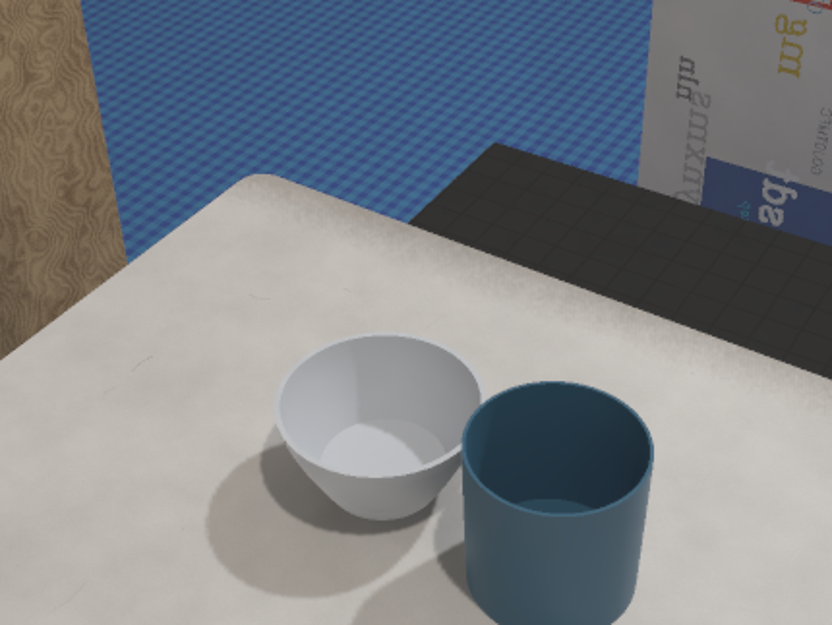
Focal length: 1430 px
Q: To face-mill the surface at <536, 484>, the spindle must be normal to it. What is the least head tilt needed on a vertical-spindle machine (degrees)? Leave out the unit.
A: 89
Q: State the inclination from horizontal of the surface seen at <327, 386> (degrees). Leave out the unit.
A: 68
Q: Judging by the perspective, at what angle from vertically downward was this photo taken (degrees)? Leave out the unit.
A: 51
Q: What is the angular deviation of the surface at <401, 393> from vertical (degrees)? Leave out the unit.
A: 25
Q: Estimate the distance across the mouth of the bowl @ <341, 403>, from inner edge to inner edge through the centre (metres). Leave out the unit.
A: 0.08
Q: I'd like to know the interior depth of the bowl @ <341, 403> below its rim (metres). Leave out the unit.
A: 0.04
